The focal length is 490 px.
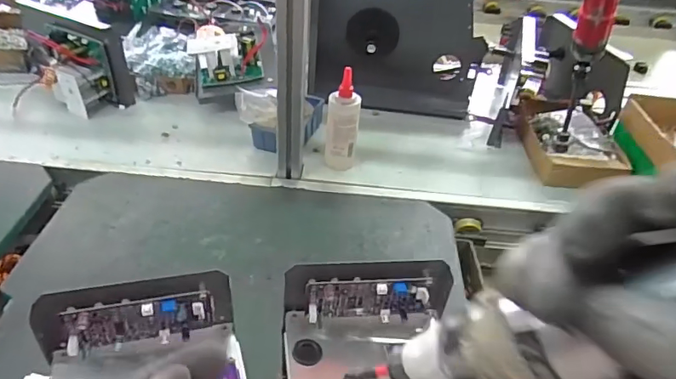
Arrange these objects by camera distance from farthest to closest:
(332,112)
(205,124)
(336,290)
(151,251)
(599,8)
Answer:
(205,124)
(332,112)
(151,251)
(599,8)
(336,290)

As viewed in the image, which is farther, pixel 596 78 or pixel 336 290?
pixel 596 78

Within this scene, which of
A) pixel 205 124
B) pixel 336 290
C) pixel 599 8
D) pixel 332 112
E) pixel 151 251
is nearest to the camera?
pixel 336 290

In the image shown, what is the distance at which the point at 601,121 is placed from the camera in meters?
0.962

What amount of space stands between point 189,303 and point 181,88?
724mm

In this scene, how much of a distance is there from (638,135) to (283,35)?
628 millimetres

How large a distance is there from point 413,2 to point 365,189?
0.402 meters

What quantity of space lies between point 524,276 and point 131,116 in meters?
0.935

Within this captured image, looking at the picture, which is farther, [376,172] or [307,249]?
[376,172]

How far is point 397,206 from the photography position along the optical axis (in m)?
0.803

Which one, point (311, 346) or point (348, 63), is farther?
point (348, 63)

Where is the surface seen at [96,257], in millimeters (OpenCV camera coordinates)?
(-321, 90, 652)

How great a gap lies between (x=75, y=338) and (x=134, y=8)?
1.121m

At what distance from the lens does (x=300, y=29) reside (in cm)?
67.4

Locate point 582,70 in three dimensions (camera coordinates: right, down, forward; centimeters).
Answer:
(32.4, -15.8, 64.9)

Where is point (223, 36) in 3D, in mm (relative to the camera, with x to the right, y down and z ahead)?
(-221, -296, 947)

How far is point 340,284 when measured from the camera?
0.422 m

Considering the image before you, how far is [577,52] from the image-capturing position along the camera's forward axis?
2.059 feet

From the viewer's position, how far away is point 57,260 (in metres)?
0.639

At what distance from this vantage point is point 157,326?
0.410 m

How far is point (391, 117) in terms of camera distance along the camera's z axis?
39.32 inches

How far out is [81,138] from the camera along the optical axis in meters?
0.906

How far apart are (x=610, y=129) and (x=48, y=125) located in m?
1.067
